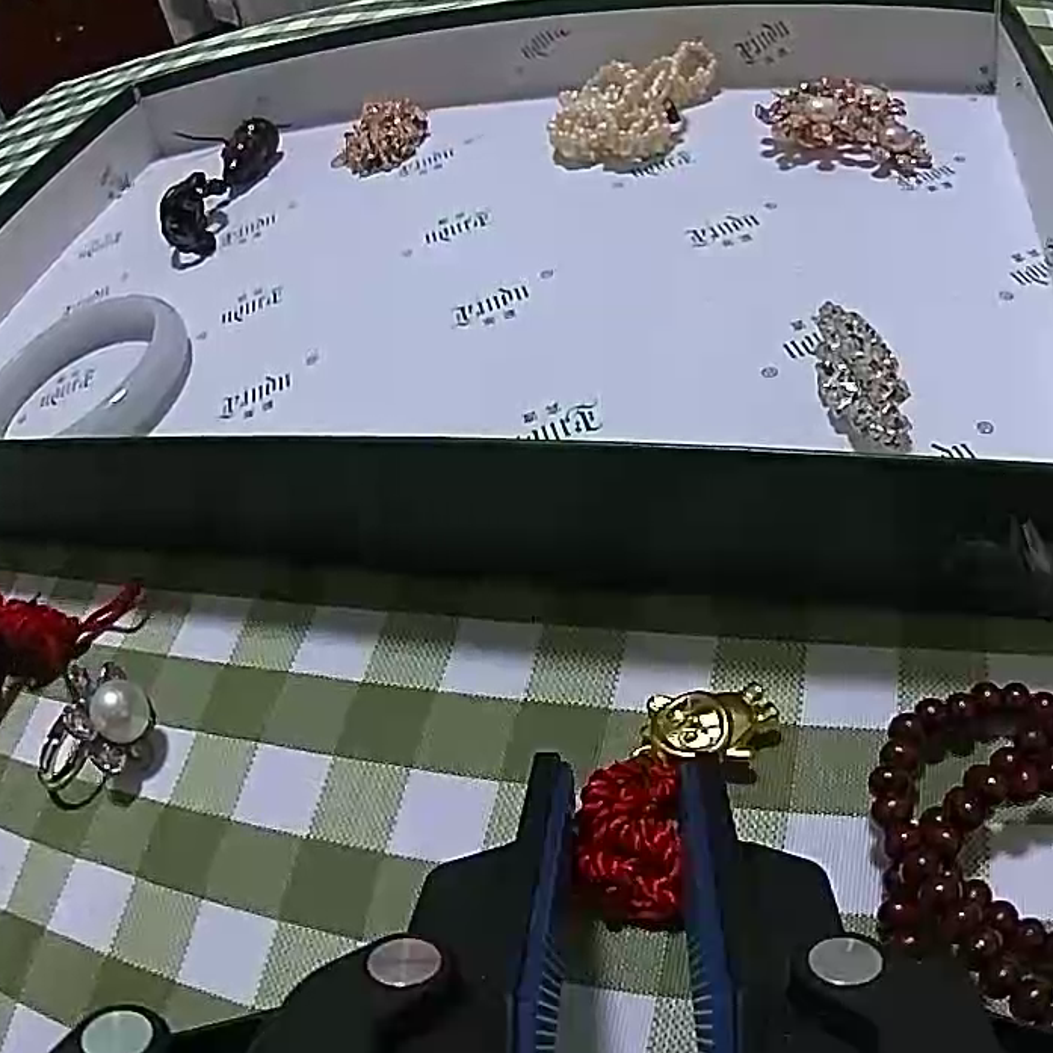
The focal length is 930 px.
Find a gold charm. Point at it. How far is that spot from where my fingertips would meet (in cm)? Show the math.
Where the fingertips would meet: at (635, 810), depth ≈ 12.9 cm
Gold charm: at (704, 722), depth ≈ 13.3 cm
Ahead = object depth - fingertip depth = 13.3 - 12.9 = 0.4 cm
Right of the fingertips ≈ 1.0 cm
Down from the fingertips ≈ -1.2 cm
Straight-line distance = √(ahead² + right² + down²) = √(0.4² + 1.0² + (-1.2)²) = 1.6 cm
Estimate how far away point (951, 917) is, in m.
0.106
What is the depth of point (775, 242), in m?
0.210
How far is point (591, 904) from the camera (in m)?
0.121
